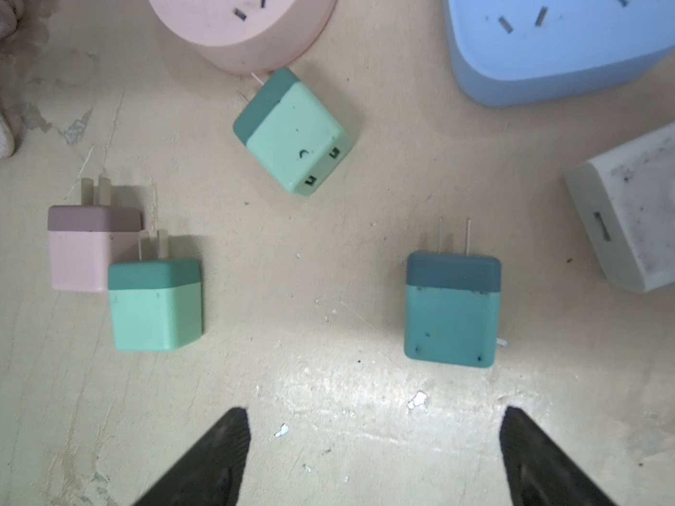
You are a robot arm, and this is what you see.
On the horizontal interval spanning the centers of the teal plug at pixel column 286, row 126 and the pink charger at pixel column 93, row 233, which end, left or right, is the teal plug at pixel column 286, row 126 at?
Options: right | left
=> right
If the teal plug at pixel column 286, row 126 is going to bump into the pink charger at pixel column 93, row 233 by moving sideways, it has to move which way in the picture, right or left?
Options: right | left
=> left
